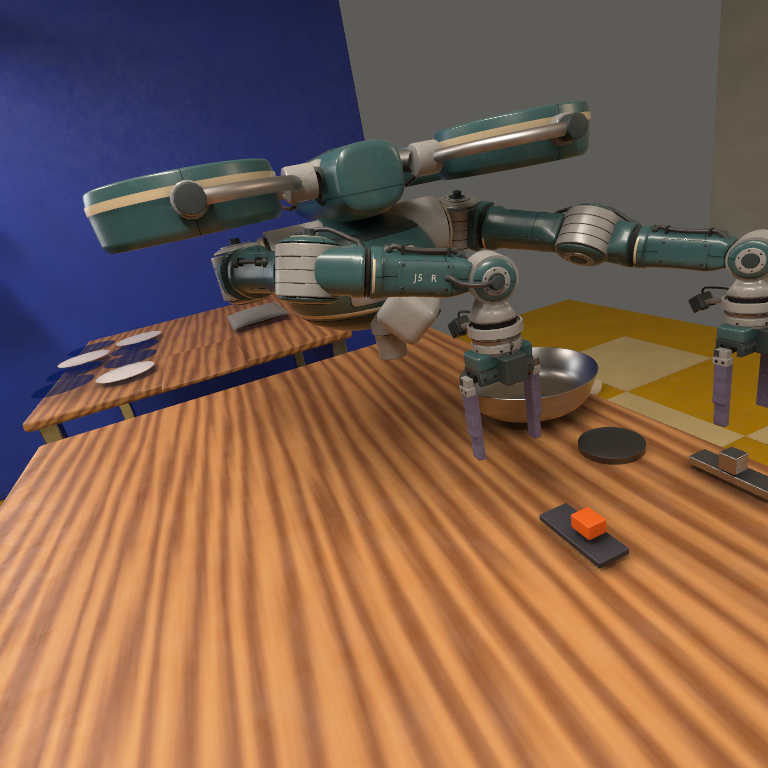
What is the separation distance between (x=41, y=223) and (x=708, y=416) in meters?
3.832

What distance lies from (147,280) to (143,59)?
1.244 meters

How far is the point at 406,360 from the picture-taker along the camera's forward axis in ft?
4.945

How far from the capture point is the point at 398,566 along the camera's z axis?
0.708 metres

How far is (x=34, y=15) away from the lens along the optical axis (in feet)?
8.506

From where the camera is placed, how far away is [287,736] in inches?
20.17

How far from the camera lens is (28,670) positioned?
661 mm

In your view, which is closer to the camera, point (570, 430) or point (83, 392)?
point (570, 430)

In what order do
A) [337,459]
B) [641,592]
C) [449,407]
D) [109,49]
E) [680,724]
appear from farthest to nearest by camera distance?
[109,49] > [449,407] > [337,459] > [641,592] > [680,724]

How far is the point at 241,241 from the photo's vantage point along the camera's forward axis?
128.94 inches

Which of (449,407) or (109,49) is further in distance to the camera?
(109,49)

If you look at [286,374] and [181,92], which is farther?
[181,92]

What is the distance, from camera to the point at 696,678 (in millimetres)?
488

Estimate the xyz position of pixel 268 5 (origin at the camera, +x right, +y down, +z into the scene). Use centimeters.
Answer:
(-69.3, -227.1, 295.5)

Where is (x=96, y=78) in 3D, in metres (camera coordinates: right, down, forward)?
(-1.611, -1.712, 2.759)

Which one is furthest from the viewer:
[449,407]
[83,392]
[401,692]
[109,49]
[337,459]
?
[109,49]

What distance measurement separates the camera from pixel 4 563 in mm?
907

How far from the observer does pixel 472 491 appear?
83.7 centimetres

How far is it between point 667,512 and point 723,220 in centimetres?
550.4

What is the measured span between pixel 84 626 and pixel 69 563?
0.195 metres

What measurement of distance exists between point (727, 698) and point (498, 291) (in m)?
0.462

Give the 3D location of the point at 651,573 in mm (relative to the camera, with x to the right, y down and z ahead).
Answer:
(333, 236, 613)

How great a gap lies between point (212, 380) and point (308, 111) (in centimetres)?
190.5
